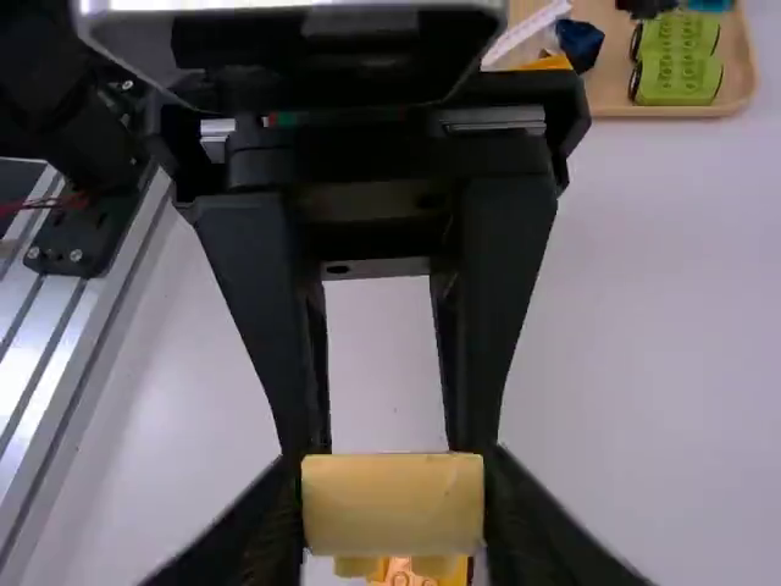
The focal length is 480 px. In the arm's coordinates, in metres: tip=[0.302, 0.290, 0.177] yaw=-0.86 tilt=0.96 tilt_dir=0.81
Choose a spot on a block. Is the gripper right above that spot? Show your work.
Block: at (393, 504)
Spot straight below the gripper: (395, 474)
Offset right in the image ≈ 0.001 m
Offset up in the image ≈ -0.006 m
Image right, in the arm's axes = (cos(yaw), sin(yaw)) = (cos(-0.86), sin(-0.86)) = (0.652, -0.758)
Image up, in the arm's axes = (-sin(yaw), cos(yaw)) = (0.758, 0.652)
Move = offset right × image right + offset up × image up = 0.001 × (0.652, -0.758) + (-0.006) × (0.758, 0.652) = (-0.004, -0.005) m
New position = tip + move = (0.302, 0.290) + (-0.004, -0.005) = (0.298, 0.285) m
Length of the move = √((-0.004)² + (-0.005)²) = 0.006 m
Lined up (within 0.02 m)? 0.006 < 0.02, so yes
